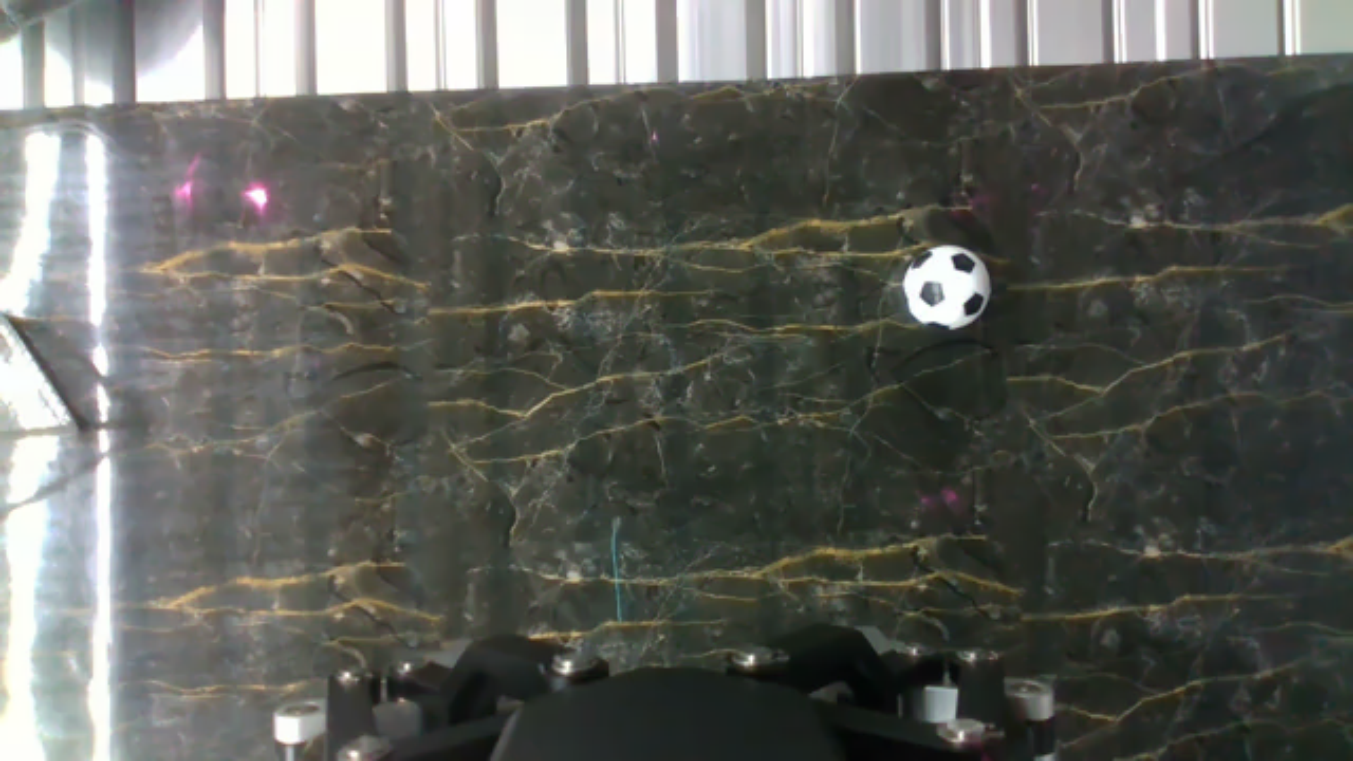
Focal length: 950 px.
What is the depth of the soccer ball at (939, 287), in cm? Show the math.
Real size ≈ 3.4 cm
Endpoints: (903, 287), (990, 287)
Apparent size = 990 - 903 = 87 px
Distance from the camera = focal length * real size / apparent size = 950 * 3.4 / 87 = 37.1 cm
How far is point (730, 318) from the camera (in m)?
0.424
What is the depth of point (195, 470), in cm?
41.8
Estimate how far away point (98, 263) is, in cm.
41.7
